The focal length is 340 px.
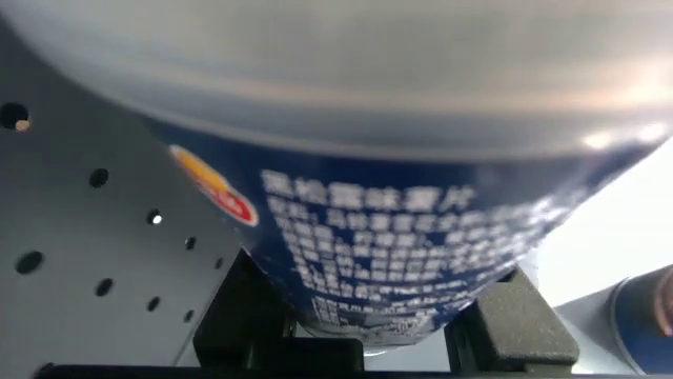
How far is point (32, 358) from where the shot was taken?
3.60 inches

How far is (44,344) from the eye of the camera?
0.307ft

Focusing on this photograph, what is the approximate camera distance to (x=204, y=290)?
15.0 cm
